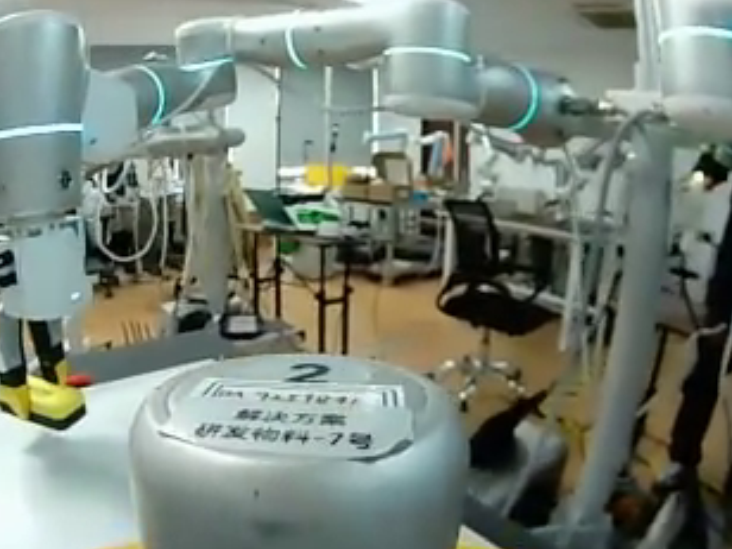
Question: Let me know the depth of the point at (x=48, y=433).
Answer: 0.491 m

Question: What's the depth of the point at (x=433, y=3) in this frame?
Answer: 0.624 m

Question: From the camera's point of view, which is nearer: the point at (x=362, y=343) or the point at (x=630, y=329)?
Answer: The point at (x=630, y=329)

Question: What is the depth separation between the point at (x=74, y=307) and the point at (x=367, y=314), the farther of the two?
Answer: 3.136 m

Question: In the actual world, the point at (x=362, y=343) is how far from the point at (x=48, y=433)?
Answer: 2.553 m

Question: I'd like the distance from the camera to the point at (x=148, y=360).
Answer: 0.734 m

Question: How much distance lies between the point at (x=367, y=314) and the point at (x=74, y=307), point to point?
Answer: 3.159 m

